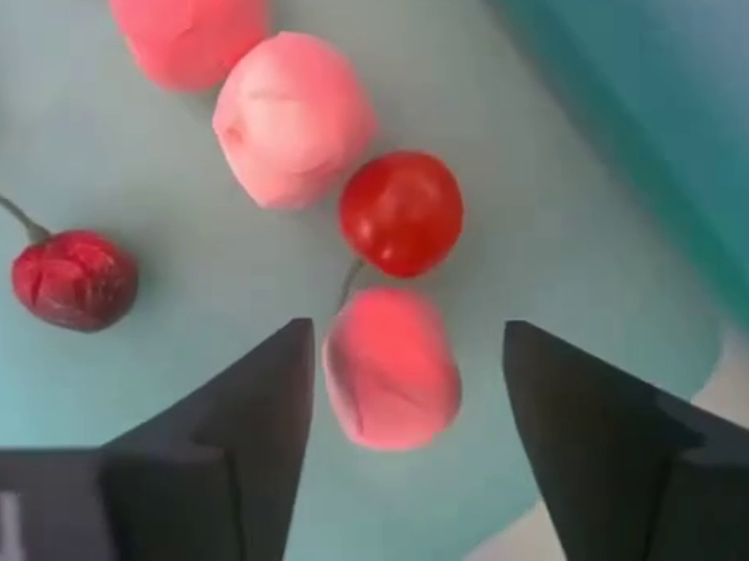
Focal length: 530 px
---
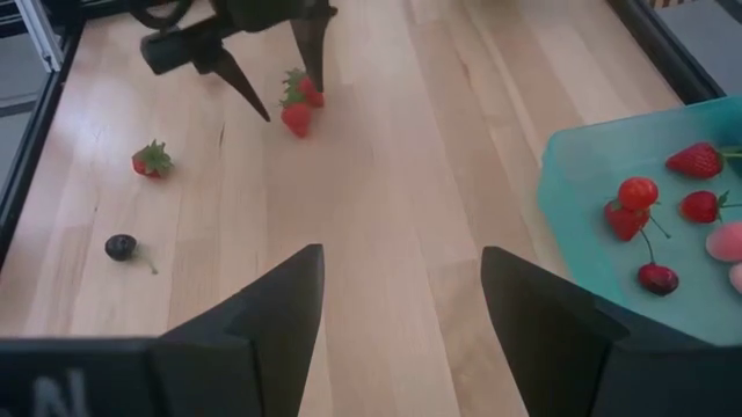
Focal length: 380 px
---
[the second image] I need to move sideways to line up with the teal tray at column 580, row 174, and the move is 7.1 inches right.
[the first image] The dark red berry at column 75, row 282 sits 2.8 inches from the gripper's fingertips.
